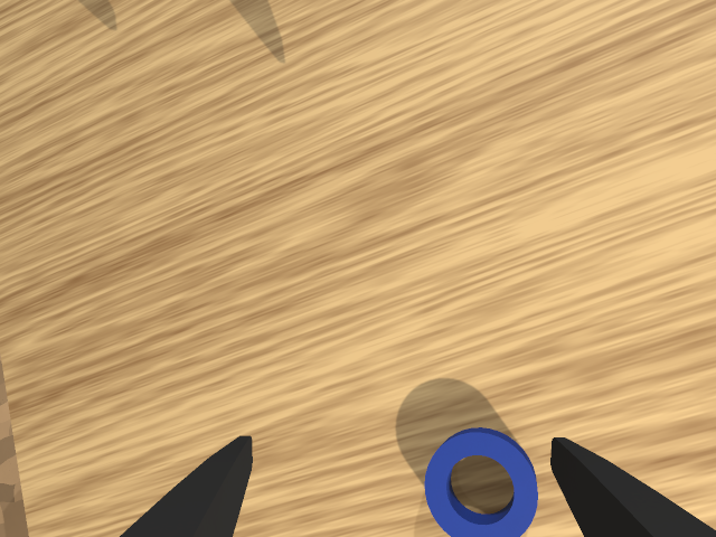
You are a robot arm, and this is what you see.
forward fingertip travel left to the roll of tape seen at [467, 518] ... 10 cm
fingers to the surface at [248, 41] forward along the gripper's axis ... 24 cm
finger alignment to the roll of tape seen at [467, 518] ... 4 cm to the right; 9 cm down
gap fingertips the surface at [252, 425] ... 19 cm
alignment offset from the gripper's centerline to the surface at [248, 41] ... 8 cm to the left; 16 cm up
